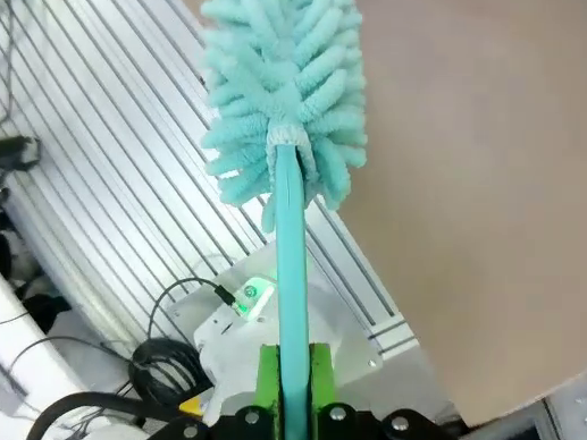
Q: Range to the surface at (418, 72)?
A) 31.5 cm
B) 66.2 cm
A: A)
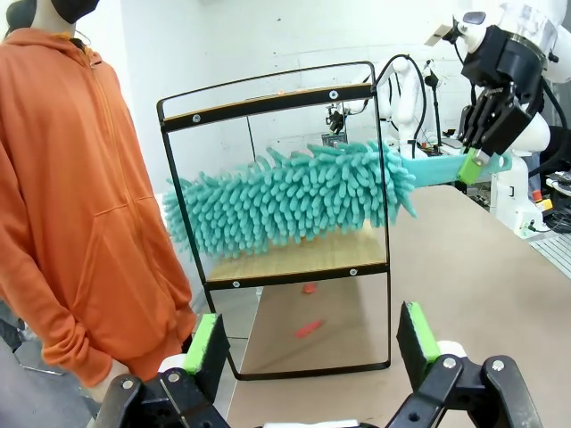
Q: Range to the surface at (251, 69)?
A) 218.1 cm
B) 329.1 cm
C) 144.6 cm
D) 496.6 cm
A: B)
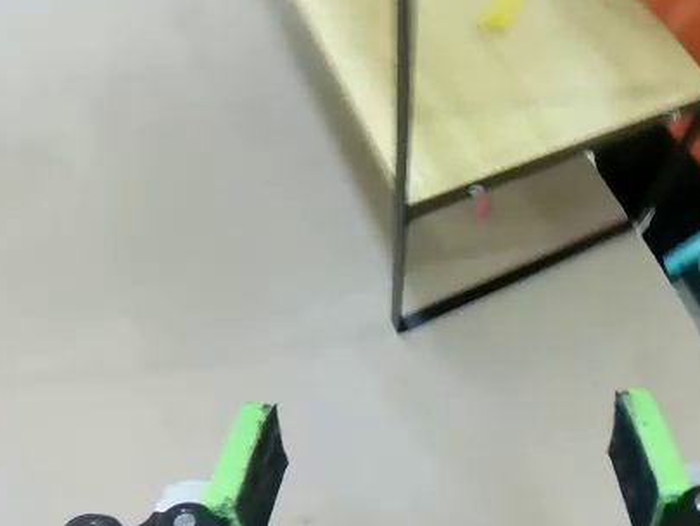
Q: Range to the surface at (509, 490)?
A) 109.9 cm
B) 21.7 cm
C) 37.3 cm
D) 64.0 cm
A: C)
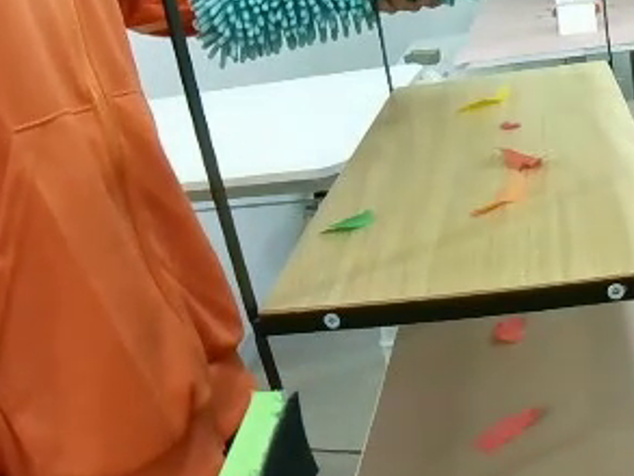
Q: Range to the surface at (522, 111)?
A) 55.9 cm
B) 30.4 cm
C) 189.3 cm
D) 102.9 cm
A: A)
